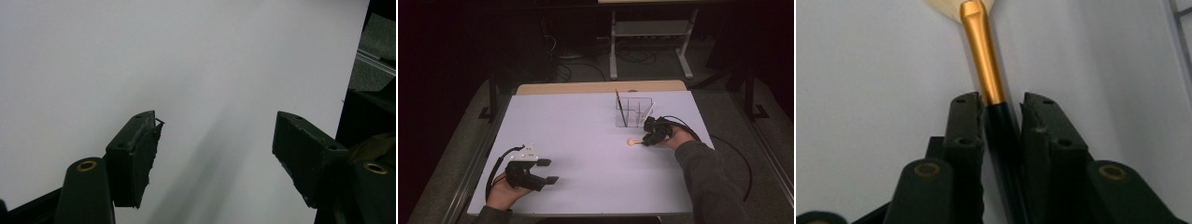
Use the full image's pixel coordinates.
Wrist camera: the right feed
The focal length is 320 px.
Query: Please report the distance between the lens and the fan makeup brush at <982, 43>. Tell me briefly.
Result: Approximately 4.2 inches.
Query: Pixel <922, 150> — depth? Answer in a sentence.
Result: I'd say 4.3 inches.
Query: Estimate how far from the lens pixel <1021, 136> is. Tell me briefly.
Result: Somewhere near 3.7 inches.
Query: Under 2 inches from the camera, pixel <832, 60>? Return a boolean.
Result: false
